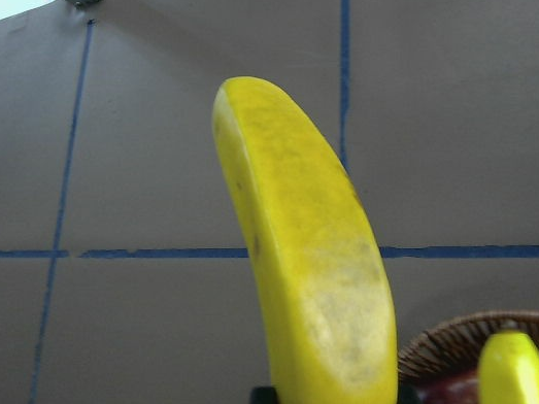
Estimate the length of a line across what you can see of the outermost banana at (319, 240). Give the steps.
True size ≈ 3.6 cm
Edge pixels: (250, 257), (370, 228)
Apparent size = sqrt((370 - 250)^2 + (257 - 228)^2) = 123 px
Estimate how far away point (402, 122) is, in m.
0.459
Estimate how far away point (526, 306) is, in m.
0.373
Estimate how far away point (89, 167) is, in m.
0.632
